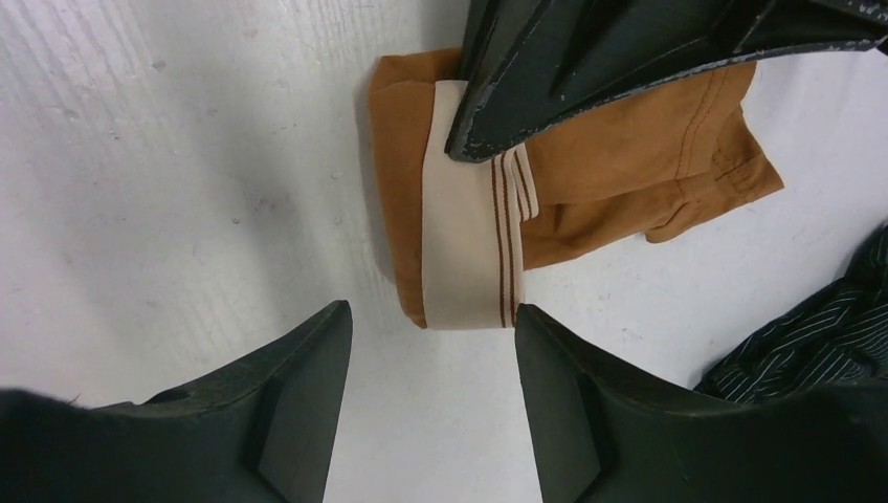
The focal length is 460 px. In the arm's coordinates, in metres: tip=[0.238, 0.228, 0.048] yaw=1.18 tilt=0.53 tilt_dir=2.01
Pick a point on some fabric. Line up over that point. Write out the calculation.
Fabric: pixel (821, 345)
Going straight down, the gripper lands at: (423, 295)
Error right in the image ~ 0.301 m
Error up in the image ~ -0.121 m
Image right, in the arm's axes = (cos(yaw), sin(yaw)) = (cos(1.18), sin(1.18)) = (0.381, 0.925)
Image up, in the arm's axes = (-sin(yaw), cos(yaw)) = (-0.925, 0.381)
Move = error right * image right + error up * image up = 0.301 * (0.381, 0.925) + (-0.121) * (-0.925, 0.381) = (0.227, 0.232) m
Target = tip + move = (0.238, 0.228) + (0.227, 0.232) = (0.465, 0.460) m
Distance to move = sqrt(0.227**2 + 0.232**2) = 0.325 m
Lined up to begin with (within 0.02 m)? 0.325 >= 0.02, so no
